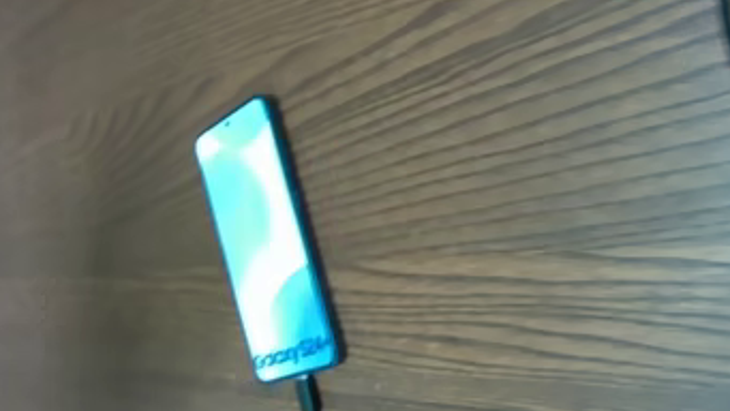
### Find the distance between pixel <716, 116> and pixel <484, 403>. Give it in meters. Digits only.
0.167

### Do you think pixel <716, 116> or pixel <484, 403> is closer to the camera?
pixel <716, 116>

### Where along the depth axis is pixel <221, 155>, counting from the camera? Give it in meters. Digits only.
0.433

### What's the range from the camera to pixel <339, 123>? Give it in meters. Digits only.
0.377

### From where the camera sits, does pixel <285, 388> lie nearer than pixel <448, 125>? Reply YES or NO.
NO

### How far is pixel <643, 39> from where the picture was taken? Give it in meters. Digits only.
0.260

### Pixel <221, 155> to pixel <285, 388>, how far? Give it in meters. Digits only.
0.144

